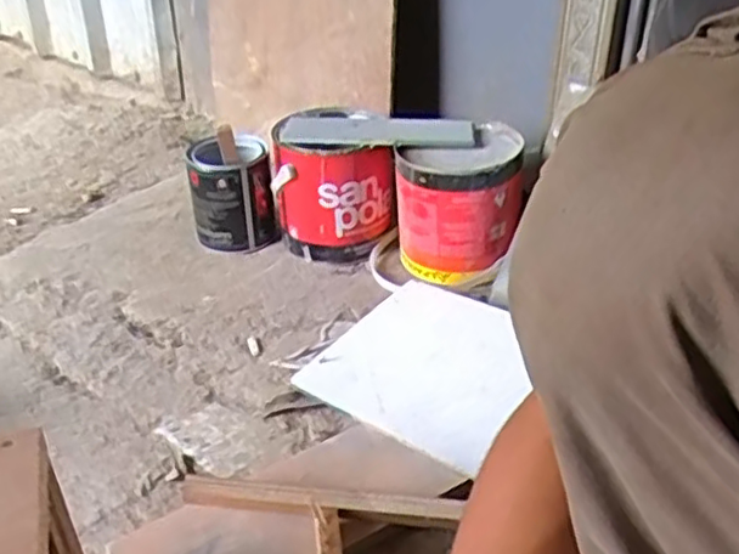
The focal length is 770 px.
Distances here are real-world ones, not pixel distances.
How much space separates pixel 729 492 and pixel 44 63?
1.935 meters

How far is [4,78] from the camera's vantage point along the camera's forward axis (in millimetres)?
1899

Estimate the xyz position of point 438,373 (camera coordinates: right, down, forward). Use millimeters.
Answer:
(68, 96, 770)

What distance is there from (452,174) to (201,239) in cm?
35.7

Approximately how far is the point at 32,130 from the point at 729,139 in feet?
5.189

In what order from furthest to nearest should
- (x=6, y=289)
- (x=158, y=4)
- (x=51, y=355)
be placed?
1. (x=158, y=4)
2. (x=6, y=289)
3. (x=51, y=355)

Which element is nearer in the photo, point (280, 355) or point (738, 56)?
point (738, 56)

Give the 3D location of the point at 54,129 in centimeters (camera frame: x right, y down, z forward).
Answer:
(-62.9, -29.4, 154.3)

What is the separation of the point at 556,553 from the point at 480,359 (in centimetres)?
39.0

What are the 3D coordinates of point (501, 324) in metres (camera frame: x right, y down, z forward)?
(0.138, 0.050, 0.810)

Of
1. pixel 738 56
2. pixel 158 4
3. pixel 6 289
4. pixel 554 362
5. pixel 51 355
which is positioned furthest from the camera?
pixel 158 4

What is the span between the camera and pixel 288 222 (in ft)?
3.324

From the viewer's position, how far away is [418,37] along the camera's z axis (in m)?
1.135

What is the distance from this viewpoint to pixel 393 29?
1.094 m

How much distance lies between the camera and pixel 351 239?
100.7 centimetres

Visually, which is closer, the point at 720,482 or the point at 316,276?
the point at 720,482

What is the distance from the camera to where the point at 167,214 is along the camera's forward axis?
3.741 feet

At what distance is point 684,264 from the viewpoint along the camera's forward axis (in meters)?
0.190

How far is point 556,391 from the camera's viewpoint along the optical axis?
0.240 metres

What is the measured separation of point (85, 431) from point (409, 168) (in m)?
0.459

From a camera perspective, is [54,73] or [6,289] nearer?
[6,289]

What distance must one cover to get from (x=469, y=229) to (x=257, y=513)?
1.454ft

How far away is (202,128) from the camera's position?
1636 millimetres
